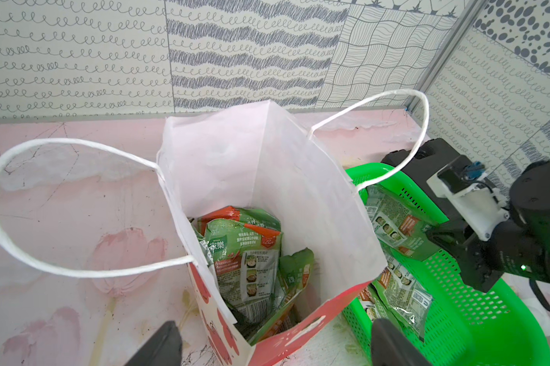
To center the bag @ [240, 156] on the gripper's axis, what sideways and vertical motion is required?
Left: 0.044 m / down: 0.029 m.
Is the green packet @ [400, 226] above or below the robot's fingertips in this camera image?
Above.
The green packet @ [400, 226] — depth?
~0.425 m.
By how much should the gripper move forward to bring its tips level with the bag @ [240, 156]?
~0.249 m.
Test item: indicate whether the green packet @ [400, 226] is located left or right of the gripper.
Right.
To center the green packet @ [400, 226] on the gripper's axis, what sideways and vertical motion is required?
Right: 0.204 m / down: 0.157 m.
